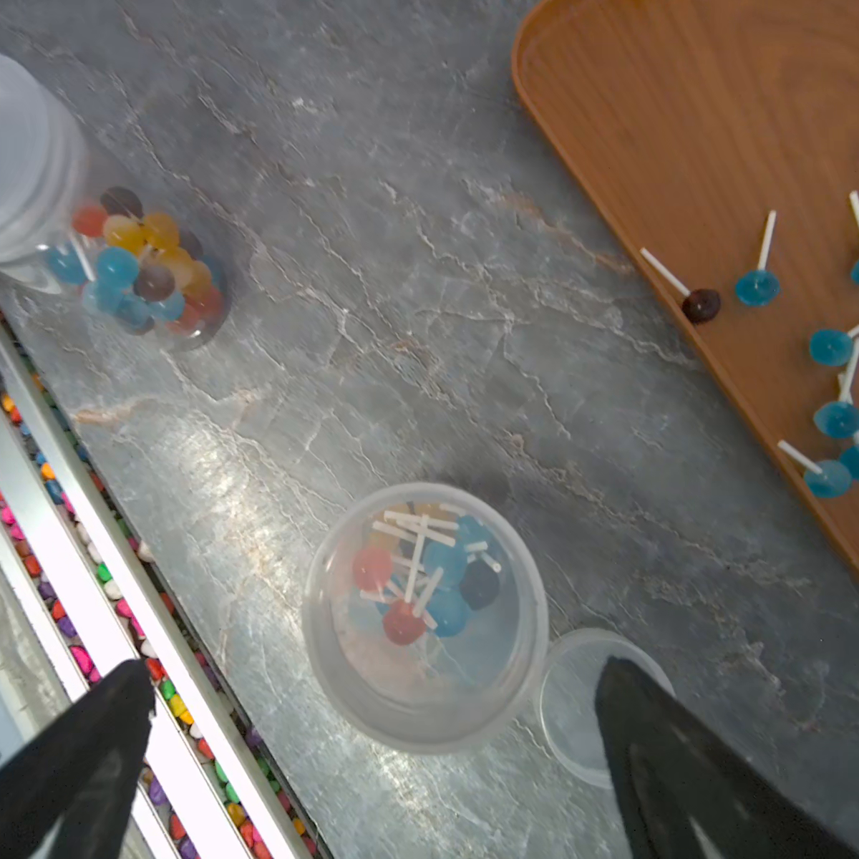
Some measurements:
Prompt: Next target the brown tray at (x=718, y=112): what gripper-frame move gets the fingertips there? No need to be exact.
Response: 161 millimetres right / 107 millimetres up / 201 millimetres forward

